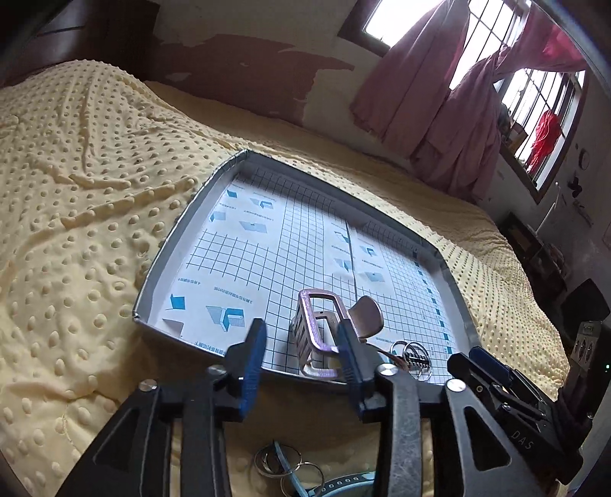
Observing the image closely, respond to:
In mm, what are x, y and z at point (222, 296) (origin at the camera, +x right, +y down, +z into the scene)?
(-56, 21, 159)

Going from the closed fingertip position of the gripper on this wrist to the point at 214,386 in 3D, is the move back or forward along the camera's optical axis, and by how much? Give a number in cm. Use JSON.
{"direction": "back", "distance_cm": 6.2}

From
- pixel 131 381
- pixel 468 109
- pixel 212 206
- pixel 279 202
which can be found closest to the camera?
pixel 131 381

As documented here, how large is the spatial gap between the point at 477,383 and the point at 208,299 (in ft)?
0.655

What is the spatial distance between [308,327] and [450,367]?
0.116 m

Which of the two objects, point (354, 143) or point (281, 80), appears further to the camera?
point (354, 143)

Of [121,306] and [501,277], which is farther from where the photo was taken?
[501,277]

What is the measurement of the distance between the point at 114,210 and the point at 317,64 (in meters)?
1.022

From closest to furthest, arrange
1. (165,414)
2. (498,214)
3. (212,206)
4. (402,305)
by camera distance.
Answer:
(165,414)
(212,206)
(402,305)
(498,214)

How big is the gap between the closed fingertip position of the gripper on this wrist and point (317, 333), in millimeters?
12

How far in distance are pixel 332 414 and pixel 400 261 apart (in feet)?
0.825

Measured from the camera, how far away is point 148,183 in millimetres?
199

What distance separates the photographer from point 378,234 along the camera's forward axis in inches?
13.28

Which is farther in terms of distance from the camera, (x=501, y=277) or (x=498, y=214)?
(x=498, y=214)

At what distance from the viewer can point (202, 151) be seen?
26.7 cm

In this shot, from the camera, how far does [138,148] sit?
8.84 inches

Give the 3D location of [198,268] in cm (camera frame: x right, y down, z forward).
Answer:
(-7.8, 0.2, 16.6)

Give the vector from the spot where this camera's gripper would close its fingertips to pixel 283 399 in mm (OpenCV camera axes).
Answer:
(-12, 51, 4)

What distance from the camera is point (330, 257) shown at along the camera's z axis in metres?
0.247

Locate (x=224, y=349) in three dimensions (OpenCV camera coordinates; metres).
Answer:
(-0.049, 0.052, 0.137)

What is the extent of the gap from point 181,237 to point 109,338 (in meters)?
0.088

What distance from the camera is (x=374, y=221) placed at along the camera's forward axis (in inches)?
13.04

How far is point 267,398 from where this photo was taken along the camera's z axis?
13.2 cm

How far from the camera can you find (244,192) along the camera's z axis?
0.257 meters

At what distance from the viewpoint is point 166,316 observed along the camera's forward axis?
0.432ft

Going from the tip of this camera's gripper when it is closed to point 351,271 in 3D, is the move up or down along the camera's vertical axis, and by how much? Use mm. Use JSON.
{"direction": "up", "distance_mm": 29}

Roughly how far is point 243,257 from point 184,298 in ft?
0.208
